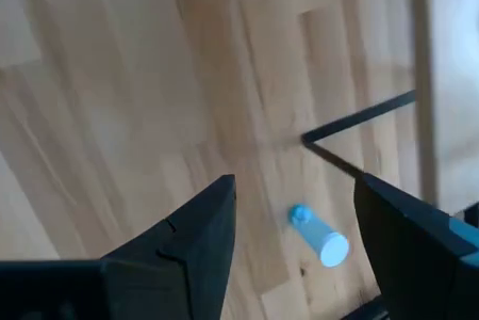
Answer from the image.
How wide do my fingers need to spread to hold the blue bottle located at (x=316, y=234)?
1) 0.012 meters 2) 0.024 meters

2) 0.024 meters

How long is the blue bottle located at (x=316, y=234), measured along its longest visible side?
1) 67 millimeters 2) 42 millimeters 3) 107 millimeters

1) 67 millimeters

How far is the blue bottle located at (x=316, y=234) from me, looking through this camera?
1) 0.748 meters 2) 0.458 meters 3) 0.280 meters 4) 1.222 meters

3) 0.280 meters

